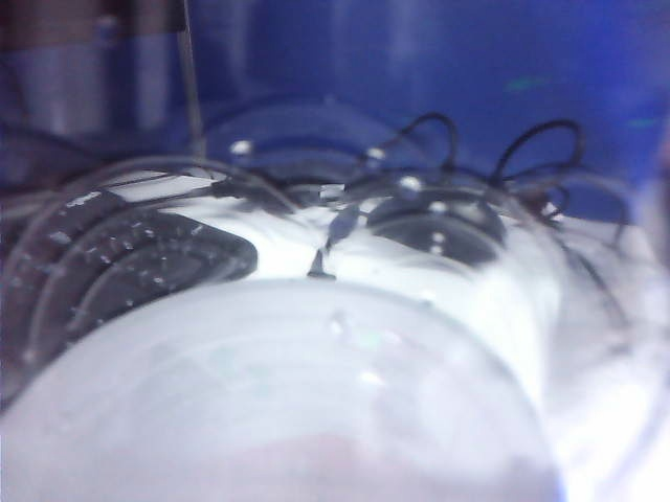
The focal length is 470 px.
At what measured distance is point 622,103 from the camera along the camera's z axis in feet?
1.623

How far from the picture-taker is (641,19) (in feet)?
1.495

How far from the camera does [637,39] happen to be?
1.524 ft

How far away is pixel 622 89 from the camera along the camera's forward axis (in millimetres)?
489

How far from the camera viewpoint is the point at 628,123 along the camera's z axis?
503 mm

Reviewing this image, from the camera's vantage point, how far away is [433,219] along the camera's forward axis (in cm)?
35.0

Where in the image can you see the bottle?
[315, 396]

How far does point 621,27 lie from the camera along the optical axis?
463mm

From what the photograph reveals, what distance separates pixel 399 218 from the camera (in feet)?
1.174
